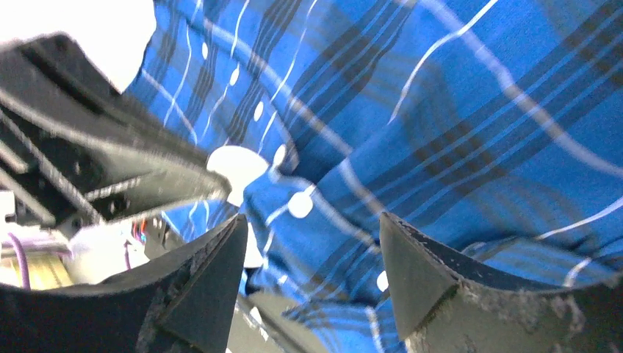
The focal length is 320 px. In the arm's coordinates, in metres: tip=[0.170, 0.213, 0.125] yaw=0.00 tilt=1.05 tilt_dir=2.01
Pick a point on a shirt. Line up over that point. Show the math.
Shirt: pixel (427, 110)
Going straight down, the gripper lands at: (376, 210)
Offset right in the image: about 0.028 m
Offset up in the image: about 0.063 m
Image right, in the arm's axes = (cos(yaw), sin(yaw)) = (cos(0.00), sin(0.00)) = (1.000, 0.000)
Image up, in the arm's axes = (-sin(yaw), cos(yaw)) = (0.000, 1.000)
Move = offset right * image right + offset up * image up = 0.028 * (1.000, 0.000) + 0.063 * (0.000, 1.000) = (0.028, 0.063) m
New position = tip + move = (0.170, 0.213) + (0.028, 0.063) = (0.198, 0.276) m
Distance to move = sqrt(0.028^2 + 0.063^2) = 0.069 m
Lined up to begin with (within 0.02 m)? 0.069 >= 0.02, so no
